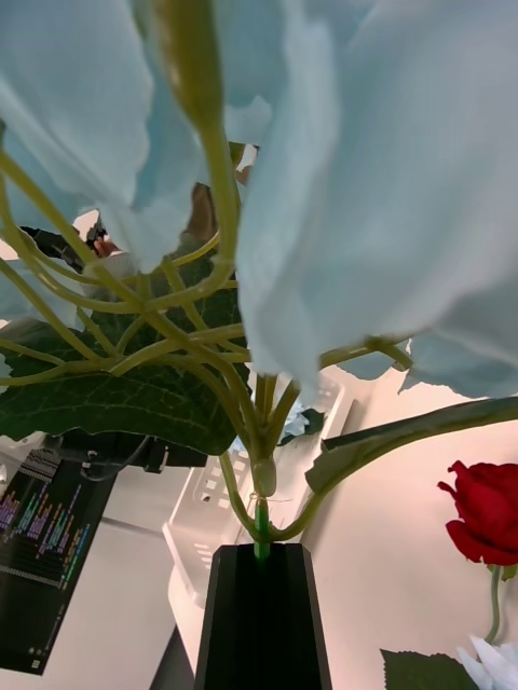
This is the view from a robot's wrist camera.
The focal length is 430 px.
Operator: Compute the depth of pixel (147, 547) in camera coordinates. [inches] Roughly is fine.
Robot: 79 inches
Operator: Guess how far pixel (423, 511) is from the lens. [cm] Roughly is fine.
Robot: 44 centimetres
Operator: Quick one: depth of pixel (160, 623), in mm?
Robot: 2054 millimetres
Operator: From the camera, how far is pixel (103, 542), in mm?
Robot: 1940 millimetres
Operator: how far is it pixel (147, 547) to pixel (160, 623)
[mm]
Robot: 403 millimetres
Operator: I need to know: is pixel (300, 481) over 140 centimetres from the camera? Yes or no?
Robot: no
